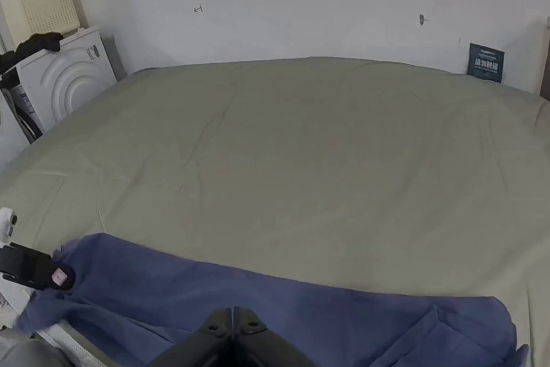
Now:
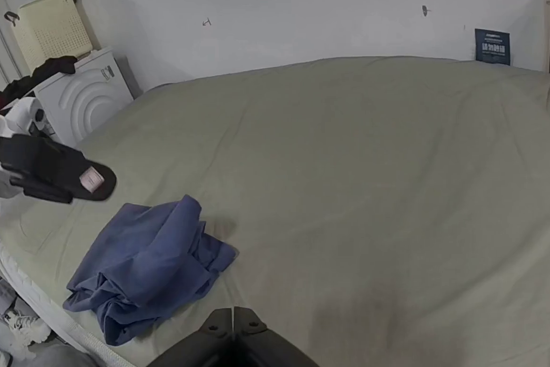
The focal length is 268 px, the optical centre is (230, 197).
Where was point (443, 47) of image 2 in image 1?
[436, 57]
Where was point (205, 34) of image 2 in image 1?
[195, 21]
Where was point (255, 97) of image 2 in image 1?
[241, 90]
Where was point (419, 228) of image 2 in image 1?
[397, 243]
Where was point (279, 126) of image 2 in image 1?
[264, 123]
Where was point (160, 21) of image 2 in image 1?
[151, 4]
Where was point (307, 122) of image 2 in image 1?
[293, 121]
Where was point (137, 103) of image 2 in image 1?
[120, 86]
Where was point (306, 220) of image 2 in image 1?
[285, 226]
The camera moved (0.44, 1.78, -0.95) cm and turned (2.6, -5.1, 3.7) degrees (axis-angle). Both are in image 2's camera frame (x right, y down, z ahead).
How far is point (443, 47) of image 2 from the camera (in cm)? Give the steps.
In image 1: (436, 57)
Lens distortion: too large to triangulate
Depth ≈ 73.5 cm
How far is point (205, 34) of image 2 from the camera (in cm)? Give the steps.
In image 1: (195, 21)
Lens distortion: too large to triangulate
Depth ≈ 118.0 cm
